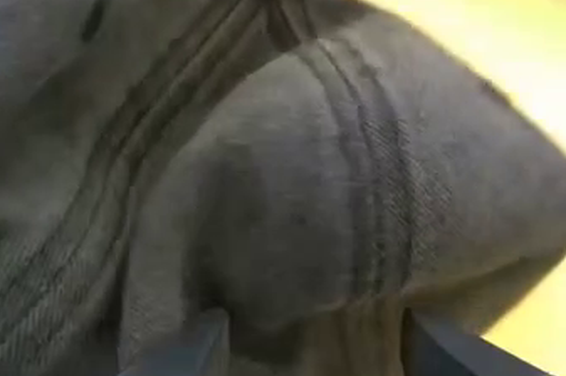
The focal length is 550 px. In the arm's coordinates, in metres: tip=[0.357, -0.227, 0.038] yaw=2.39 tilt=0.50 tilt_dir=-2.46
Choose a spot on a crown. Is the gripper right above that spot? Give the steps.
Crown: at (318, 197)
Where the gripper would land: (322, 340)
Gap right in the image: about -0.004 m
Gap up in the image: about 0.026 m
Image right, in the arm's axes = (cos(yaw), sin(yaw)) = (cos(2.39), sin(2.39)) = (-0.731, 0.683)
Image up, in the arm's axes = (-sin(yaw), cos(yaw)) = (-0.683, -0.731)
Move = gap right * image right + gap up * image up = -0.004 * (-0.731, 0.683) + 0.026 * (-0.683, -0.731) = (-0.015, -0.022) m
New position = tip + move = (0.357, -0.227) + (-0.015, -0.022) = (0.342, -0.249) m
Distance to move = sqrt((-0.015)^2 + (-0.022)^2) = 0.027 m
Lined up (within 0.02 m)? 0.027 >= 0.02, so no
